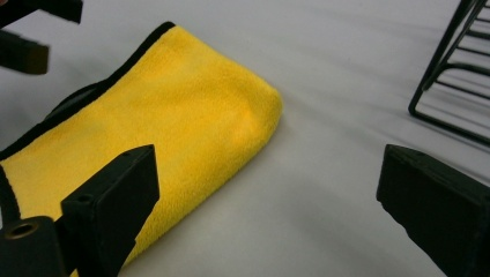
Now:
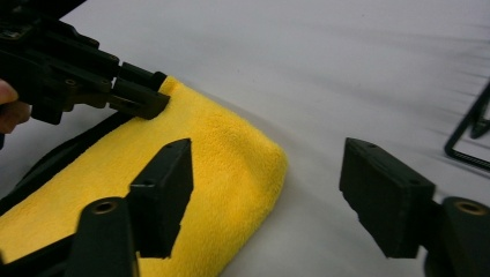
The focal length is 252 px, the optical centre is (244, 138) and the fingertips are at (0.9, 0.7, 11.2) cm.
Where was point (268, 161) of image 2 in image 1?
[268, 102]
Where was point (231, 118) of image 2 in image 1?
[240, 68]
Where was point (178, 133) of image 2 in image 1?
[191, 78]
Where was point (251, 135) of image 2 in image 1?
[255, 82]
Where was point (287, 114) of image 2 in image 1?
[286, 75]
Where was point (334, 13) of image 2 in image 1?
out of view
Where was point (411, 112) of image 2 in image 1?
[385, 81]
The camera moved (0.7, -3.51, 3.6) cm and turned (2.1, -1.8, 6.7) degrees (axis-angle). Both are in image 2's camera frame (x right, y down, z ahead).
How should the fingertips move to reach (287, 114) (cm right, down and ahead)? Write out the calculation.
In image 1: (286, 75)
Lens distortion: small
Corrected for the turn = (286, 75) rotated by (-2.1, 1.8, -6.7) degrees = (287, 80)
Disparity in y = 80 - 114 = -34 px
Pixels from centre = 80 - 138 = -58 px
Depth = (focal length * move down - pixels from centre * move ahead) / disparity = (252 * (-3.51) - (-58) * 3.6) / (-34) = (-884.52 - (-208.8)) / (-34) = -675.72 / (-34) = 19.9 cm
Right of the camera = (x - centre x) * depth / focal length = (287 - 244) * 19.9 / 252 = 3.4 cm
Down from the camera = (y - centre y) * depth / focal length = (114 - 138) * 19.9 / 252 = -1.9 cm
Offset = (right, down, depth) - fingertips = (3.4, -1.9, 19.9) - (0.9, 0.7, 11.2) = (2.5, -2.6, 8.7) cm
Would the fingertips close on that exact spot? no
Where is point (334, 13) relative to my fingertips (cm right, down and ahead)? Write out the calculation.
In image 1: out of view, so can't triangulate
Depth by eye: about 25.2 cm
Right of the camera = (x - centre x) * depth / focal length = (334 - 244) * 25.2 / 252 = 9.0 cm
Down from the camera = (y - centre y) * depth / focal length = (13 - 138) * 25.2 / 252 = -12.5 cm
Offset = (right, down, depth) - fingertips = (9.0, -12.5, 25.2) - (0.9, 0.7, 11.2) = (8.1, -13.2, 14.0) cm
Would the fingertips close on that exact spot? no
